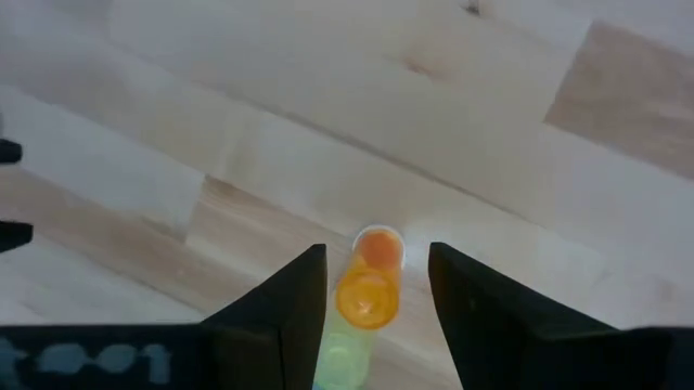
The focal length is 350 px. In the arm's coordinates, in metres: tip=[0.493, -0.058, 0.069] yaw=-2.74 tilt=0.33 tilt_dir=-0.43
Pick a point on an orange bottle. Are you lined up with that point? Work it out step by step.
Orange bottle: at (367, 295)
Going straight down, the gripper lands at: (401, 222)
Offset right in the image ≈ -0.006 m
Offset up in the image ≈ -0.015 m
Image right, in the arm's axes = (cos(yaw), sin(yaw)) = (cos(-2.74), sin(-2.74)) = (-0.920, -0.391)
Image up, in the arm's axes = (-sin(yaw), cos(yaw)) = (0.391, -0.920)
Move = offset right × image right + offset up × image up = -0.006 × (-0.920, -0.391) + (-0.015) × (0.391, -0.920) = (0.000, 0.016) m
New position = tip + move = (0.493, -0.058) + (0.000, 0.016) = (0.493, -0.042) m
Distance to move = √(0.000² + 0.016²) = 0.016 m
Lined up (within 0.02 m)? 0.016 < 0.02, so yes
